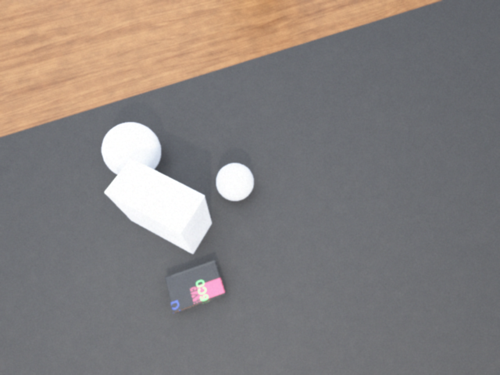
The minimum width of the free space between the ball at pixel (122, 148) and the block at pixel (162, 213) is 1.0 cm.
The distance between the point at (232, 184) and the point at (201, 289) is 10.4 cm.
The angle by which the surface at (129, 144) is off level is 23°.
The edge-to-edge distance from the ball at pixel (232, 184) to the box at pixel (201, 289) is 6.3 cm.
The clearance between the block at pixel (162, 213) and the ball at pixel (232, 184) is 2.6 cm.
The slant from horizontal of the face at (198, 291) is 0°.
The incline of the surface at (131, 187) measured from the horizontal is 0°.
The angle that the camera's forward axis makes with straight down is 25°.
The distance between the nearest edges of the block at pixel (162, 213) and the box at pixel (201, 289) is 1.5 cm.
